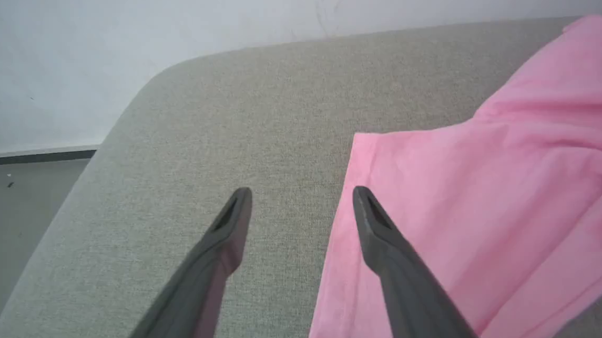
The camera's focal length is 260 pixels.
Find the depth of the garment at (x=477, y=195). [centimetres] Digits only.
17.2
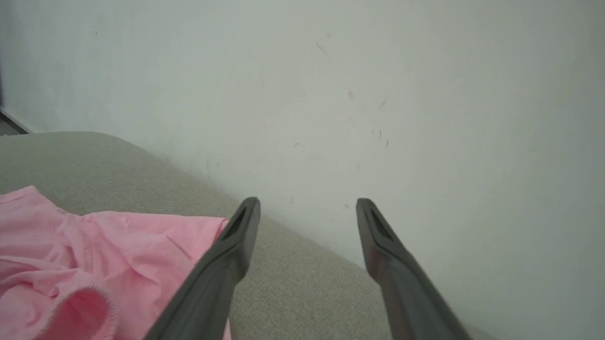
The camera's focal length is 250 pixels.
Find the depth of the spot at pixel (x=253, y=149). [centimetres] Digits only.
59.3
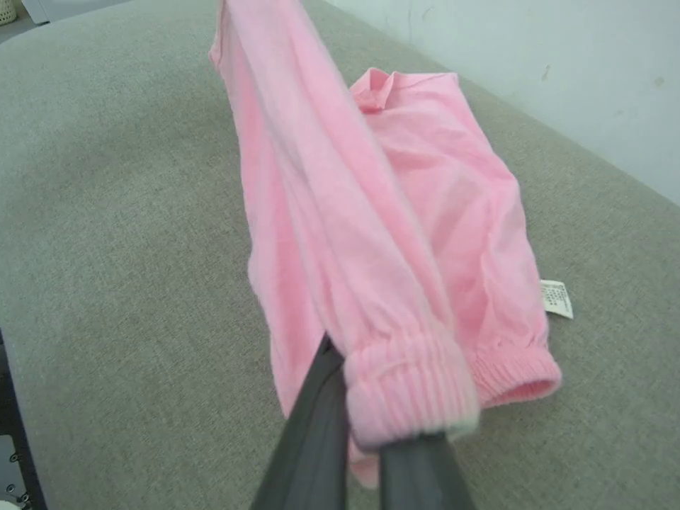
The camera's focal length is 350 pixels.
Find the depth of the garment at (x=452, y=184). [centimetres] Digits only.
23.8
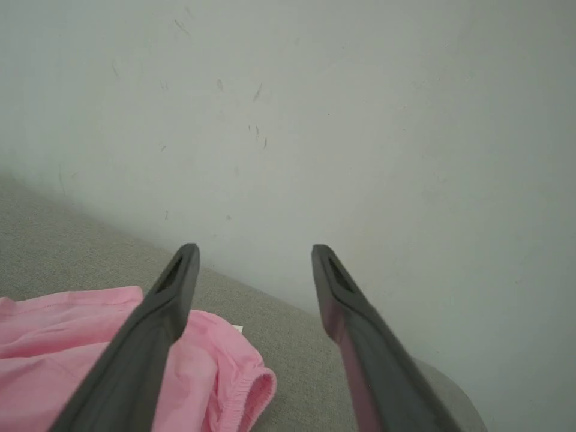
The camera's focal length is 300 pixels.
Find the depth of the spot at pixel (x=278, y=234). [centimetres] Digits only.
53.1
